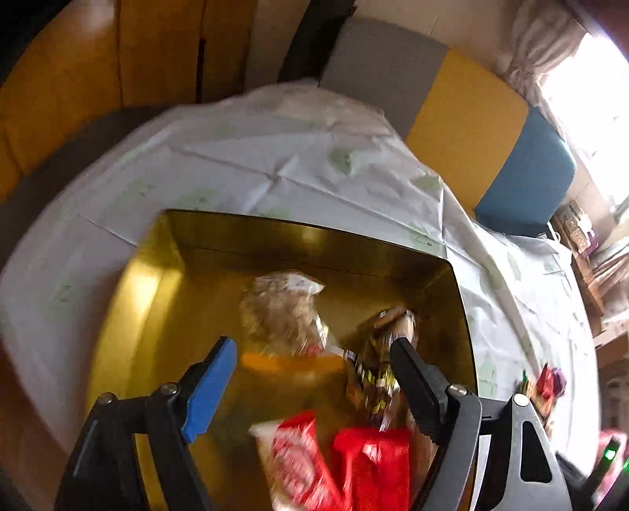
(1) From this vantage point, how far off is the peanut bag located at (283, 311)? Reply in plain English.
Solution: About 16.5cm from the camera.
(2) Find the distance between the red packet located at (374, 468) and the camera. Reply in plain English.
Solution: It's 12.9cm away.
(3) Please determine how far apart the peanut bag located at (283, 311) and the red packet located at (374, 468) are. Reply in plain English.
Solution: Estimated: 13.7cm.
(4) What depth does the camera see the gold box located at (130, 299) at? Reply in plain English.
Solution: Close to 14.9cm.
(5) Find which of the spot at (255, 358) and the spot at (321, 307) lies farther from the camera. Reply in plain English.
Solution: The spot at (321, 307) is more distant.
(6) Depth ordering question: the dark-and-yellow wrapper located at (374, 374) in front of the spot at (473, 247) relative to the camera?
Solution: yes
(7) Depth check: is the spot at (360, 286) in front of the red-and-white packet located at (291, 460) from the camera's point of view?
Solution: no
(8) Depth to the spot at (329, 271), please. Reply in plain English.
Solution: Its depth is about 23.1cm.
